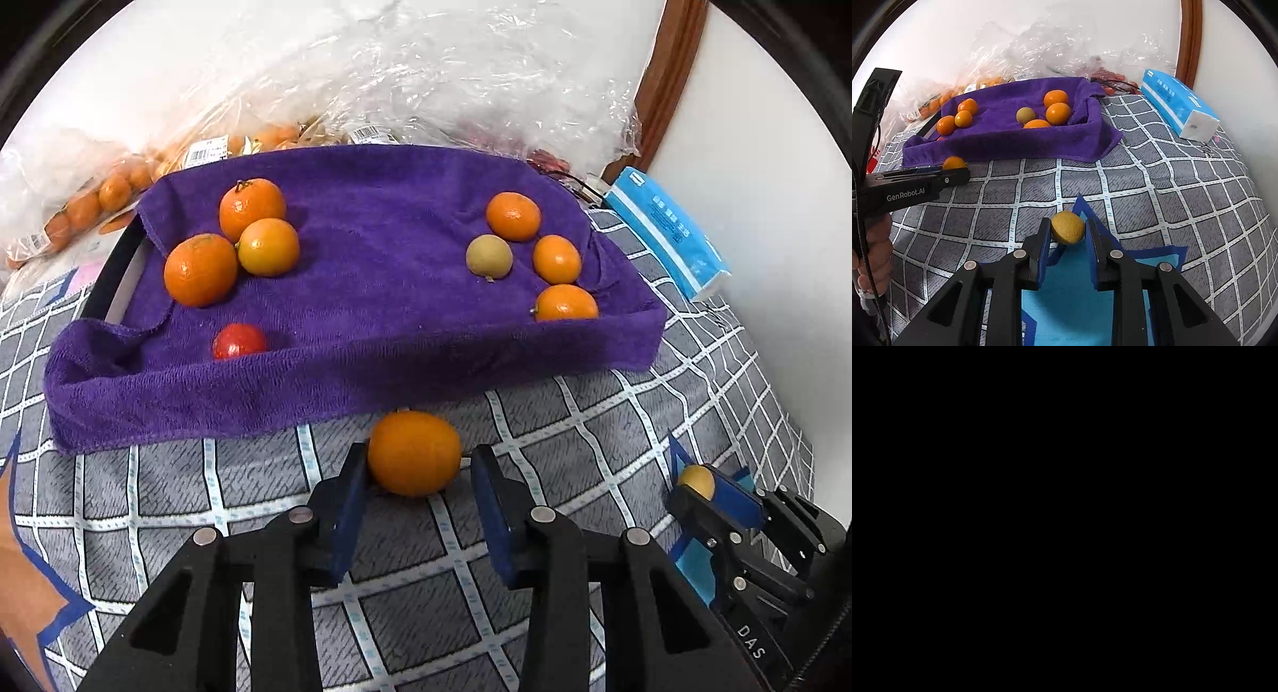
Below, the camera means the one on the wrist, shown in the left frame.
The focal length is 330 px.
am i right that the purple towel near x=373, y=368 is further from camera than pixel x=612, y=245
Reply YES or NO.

NO.

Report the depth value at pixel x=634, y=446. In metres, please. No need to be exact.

0.14 m.

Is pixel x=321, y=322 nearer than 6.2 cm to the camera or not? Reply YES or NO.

NO.

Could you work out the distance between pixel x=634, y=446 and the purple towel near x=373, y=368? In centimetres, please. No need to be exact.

14 cm.

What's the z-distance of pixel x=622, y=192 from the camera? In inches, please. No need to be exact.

11 in.

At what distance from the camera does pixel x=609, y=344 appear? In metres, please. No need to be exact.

0.15 m.

